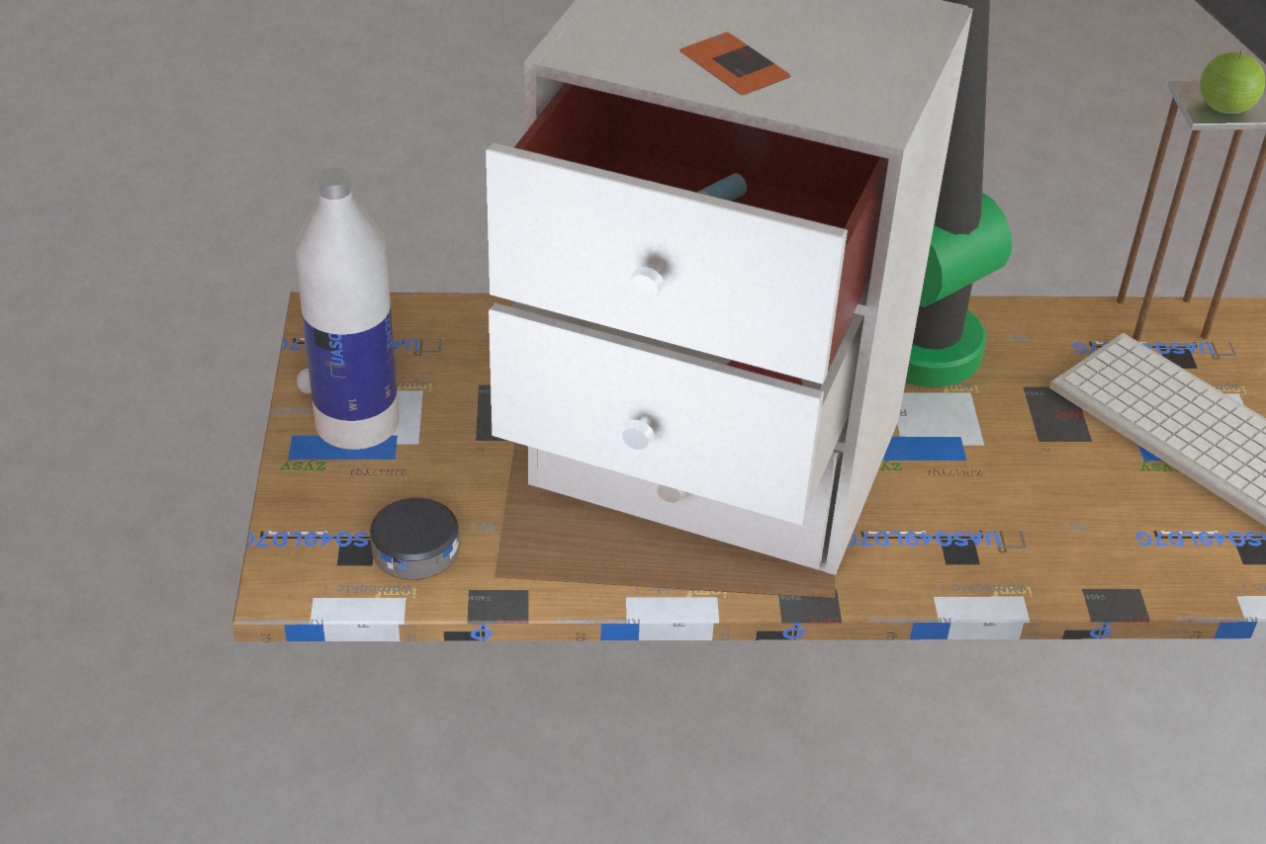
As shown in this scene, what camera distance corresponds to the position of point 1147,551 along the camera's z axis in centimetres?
178.4

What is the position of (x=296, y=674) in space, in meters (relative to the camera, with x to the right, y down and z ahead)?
(-0.487, 0.365, 2.584)

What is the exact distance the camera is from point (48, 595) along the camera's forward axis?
267.9cm

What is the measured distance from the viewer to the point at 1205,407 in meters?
1.92

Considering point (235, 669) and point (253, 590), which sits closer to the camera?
point (253, 590)

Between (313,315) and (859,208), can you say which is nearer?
(859,208)

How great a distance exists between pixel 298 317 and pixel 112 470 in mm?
1004

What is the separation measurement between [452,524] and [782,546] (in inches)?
12.63

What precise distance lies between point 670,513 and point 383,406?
32.1cm

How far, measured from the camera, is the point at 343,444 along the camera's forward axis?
1852 mm

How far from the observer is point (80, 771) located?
244.7 centimetres

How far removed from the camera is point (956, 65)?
62.29 inches

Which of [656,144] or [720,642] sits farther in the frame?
[720,642]

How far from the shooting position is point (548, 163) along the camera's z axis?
140.4 centimetres

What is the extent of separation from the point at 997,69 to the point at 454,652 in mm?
1979

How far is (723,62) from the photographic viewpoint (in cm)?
149.9

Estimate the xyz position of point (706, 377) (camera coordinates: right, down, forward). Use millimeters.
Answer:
(61, -37, 1481)
